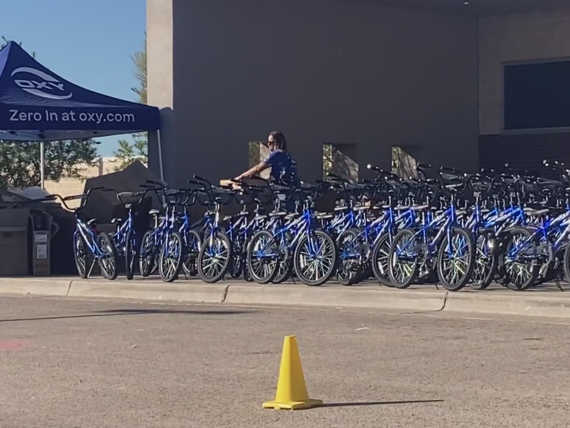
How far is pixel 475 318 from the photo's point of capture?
37.2 ft

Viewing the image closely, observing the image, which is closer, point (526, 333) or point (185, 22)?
point (526, 333)

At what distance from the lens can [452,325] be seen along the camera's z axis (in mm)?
10761

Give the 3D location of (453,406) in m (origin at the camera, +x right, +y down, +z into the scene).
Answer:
(1.02, 1.16, 6.90)

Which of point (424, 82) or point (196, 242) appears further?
point (424, 82)

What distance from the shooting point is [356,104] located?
2127 cm

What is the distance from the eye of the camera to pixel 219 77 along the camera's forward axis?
1920cm

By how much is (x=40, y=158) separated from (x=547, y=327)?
17.1m

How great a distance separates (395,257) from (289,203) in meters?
2.30

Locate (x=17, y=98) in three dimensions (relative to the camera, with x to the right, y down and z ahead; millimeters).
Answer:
(-4027, -1732, 17258)

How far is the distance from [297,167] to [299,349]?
36.6 feet

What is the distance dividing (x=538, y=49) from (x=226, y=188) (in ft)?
30.6

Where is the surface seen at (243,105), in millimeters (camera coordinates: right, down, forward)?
(-716, -1856, 19589)

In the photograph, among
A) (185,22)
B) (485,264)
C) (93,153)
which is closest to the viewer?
(485,264)

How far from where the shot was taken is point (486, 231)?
12.3 metres

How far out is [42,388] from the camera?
26.0ft

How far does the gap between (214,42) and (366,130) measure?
12.3 ft

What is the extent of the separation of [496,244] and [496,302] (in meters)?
0.82

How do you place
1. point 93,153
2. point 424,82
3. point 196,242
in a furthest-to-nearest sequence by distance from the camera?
point 93,153, point 424,82, point 196,242

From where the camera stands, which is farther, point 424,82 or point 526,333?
point 424,82

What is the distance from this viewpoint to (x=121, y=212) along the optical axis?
17.0 meters

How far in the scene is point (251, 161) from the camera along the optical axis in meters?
38.1

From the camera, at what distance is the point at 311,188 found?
1446 centimetres
